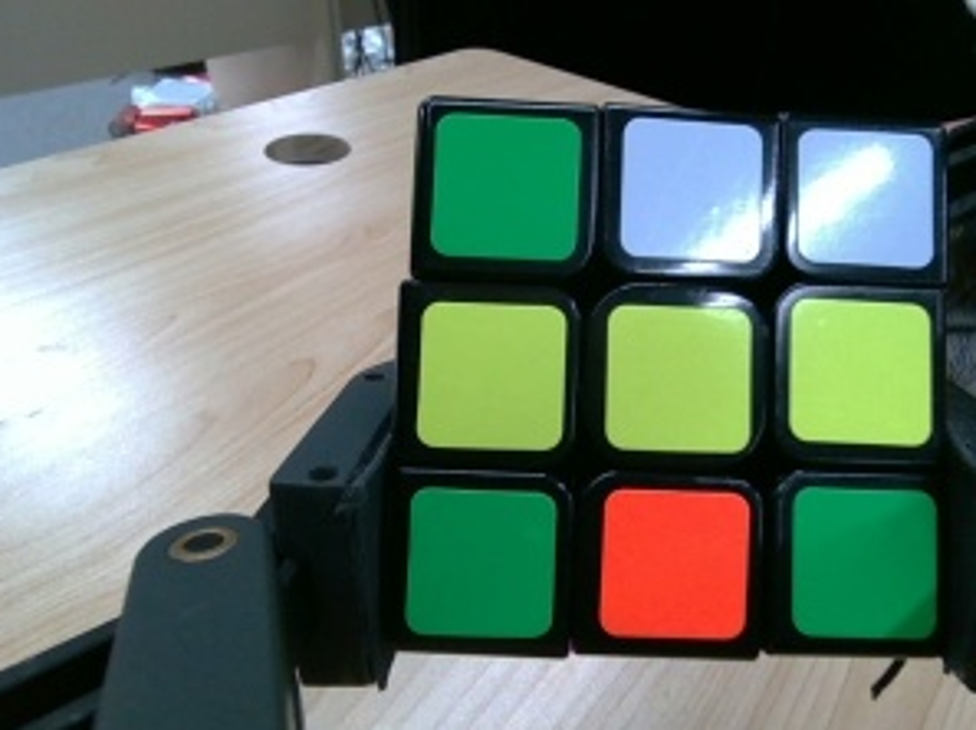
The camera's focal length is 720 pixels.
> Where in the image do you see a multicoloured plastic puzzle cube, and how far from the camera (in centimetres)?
(672, 373), 8.1 cm
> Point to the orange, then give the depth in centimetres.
no orange in this image
